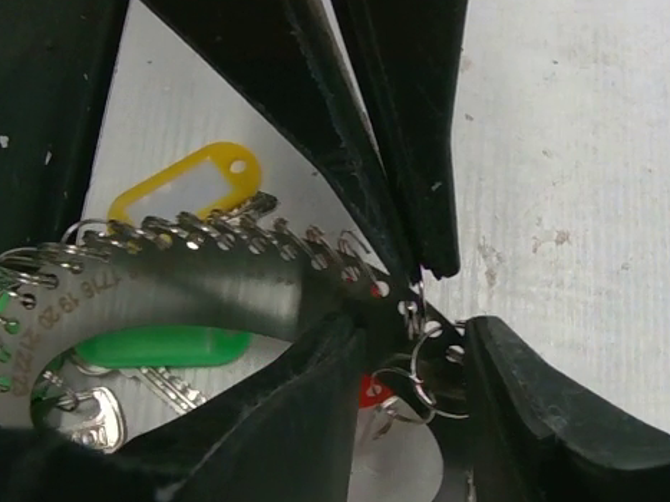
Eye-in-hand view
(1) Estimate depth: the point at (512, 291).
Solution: 193 millimetres
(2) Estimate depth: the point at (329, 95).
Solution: 90 millimetres
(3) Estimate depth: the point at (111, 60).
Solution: 218 millimetres
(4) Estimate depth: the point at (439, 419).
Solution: 148 millimetres
